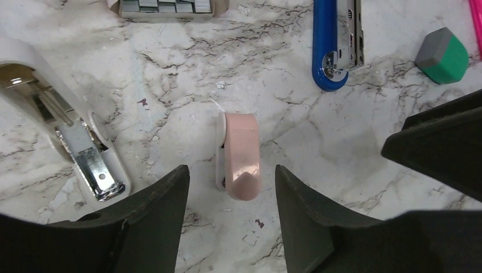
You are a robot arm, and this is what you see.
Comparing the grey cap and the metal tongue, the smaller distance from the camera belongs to the metal tongue.
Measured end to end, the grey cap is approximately 4.6 cm.
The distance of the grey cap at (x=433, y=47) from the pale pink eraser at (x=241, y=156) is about 24.9 cm.
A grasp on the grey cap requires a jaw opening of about 2.6 cm.
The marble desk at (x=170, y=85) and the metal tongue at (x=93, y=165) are 7.8 cm apart.
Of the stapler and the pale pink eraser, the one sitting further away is the stapler.
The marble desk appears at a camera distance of 19.0 cm.
